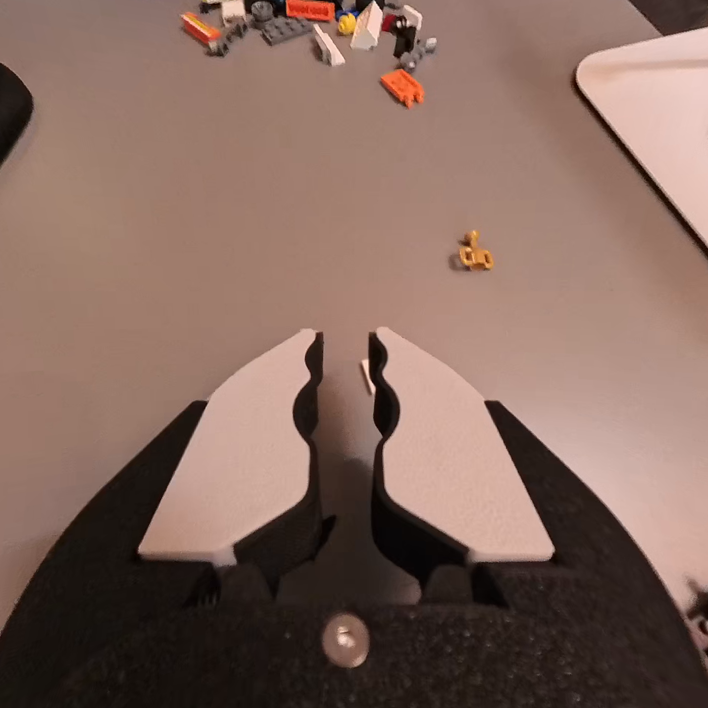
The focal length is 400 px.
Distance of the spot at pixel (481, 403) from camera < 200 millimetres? Yep
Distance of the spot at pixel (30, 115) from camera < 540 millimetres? Yep
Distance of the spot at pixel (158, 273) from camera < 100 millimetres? Nope
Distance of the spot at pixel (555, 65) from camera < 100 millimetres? Nope
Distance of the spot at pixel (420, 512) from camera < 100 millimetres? Yep
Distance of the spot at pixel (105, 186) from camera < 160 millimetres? Nope
